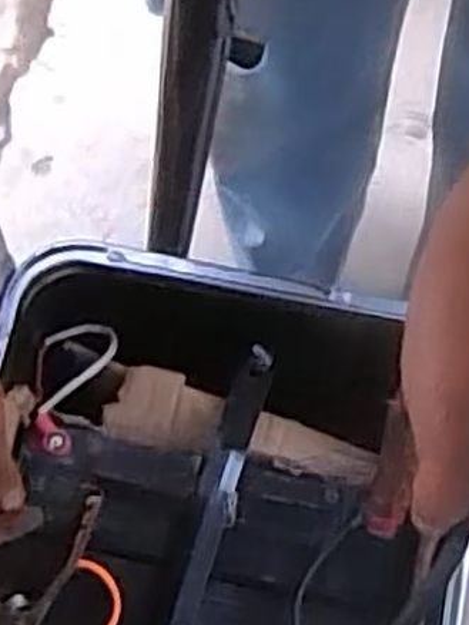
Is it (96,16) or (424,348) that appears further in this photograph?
(96,16)

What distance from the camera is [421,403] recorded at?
13.55 inches

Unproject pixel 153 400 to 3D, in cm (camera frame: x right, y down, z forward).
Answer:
(-5.7, 6.3, 69.6)

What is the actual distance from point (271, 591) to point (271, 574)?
1.1cm

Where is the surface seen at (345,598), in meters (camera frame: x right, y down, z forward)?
(0.071, 0.182, 0.612)

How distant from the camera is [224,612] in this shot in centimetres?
60.9

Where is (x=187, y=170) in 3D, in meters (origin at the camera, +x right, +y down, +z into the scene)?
(-0.029, -0.088, 0.633)

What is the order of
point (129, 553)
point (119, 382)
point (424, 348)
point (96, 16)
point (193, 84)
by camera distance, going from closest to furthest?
point (424, 348) → point (193, 84) → point (129, 553) → point (119, 382) → point (96, 16)

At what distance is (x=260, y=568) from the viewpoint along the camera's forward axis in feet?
2.04

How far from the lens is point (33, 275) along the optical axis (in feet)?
2.06

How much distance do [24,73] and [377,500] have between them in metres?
1.06

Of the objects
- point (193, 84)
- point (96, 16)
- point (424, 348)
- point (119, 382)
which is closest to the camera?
point (424, 348)

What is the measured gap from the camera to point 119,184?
1261mm

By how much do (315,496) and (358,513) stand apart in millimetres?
30

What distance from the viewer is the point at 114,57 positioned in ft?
4.43

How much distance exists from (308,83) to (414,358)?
43.3 centimetres

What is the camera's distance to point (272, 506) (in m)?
0.64

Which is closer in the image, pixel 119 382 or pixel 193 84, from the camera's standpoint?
pixel 193 84

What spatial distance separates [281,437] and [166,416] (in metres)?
0.08

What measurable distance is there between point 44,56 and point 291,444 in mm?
867

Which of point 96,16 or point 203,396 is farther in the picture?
point 96,16

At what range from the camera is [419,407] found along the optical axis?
345mm

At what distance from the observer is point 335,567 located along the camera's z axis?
61.9 centimetres
